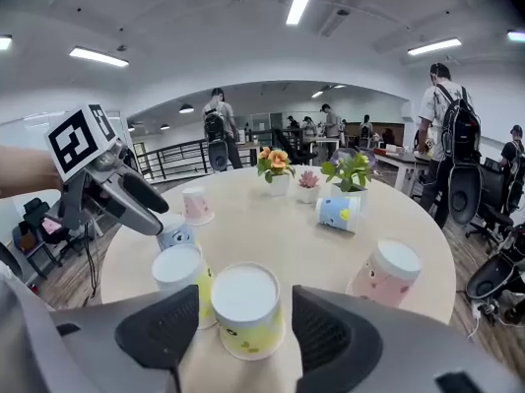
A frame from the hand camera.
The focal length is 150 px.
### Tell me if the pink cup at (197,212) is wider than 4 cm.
yes

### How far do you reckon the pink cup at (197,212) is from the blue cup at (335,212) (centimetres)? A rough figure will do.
~29 cm

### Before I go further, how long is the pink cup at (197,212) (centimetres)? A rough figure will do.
Around 9 cm long.

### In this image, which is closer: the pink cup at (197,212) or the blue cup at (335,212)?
The blue cup is the nearer one.

